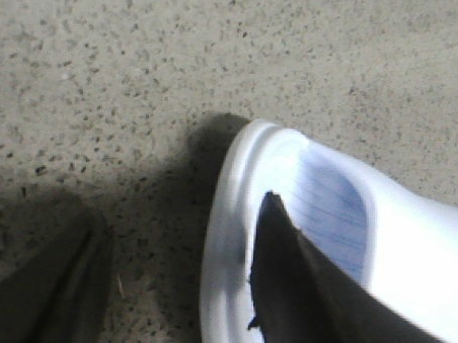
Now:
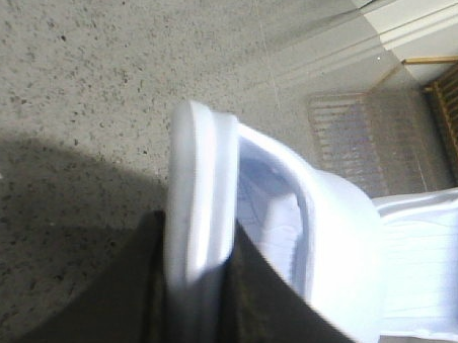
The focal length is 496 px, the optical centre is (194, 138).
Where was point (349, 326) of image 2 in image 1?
out of view
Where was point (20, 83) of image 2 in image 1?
[394, 163]
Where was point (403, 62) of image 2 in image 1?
out of view
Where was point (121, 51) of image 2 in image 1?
[446, 109]
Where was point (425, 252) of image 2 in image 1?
out of view
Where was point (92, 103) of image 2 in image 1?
[430, 168]
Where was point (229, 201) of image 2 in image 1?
moved
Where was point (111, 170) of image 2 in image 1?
hidden
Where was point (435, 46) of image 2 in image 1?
out of view
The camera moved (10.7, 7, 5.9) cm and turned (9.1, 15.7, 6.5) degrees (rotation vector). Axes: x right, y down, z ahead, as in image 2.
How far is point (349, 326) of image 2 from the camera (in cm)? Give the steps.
Same point in image 1: out of view, so can't triangulate
Depth by eye ≈ 15.5 cm
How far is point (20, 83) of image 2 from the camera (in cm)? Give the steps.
Same point in image 1: (394, 163)
Lens distortion: small
Corrected for the turn = (394, 163) rotated by (-9.1, -15.7, -6.5) degrees = (256, 225)
Parallax in x = 256 - 20 = 236 px
Pixels from centre = 256 - 194 = 62 px
Depth = (focal length × move right - pixels from centre × move ahead) / parallax = (496 × 10.7 - 62 × 5.9) / 236 = (5307.2 - 365.8) / 236 = 4941.4 / 236 = 20.9 cm
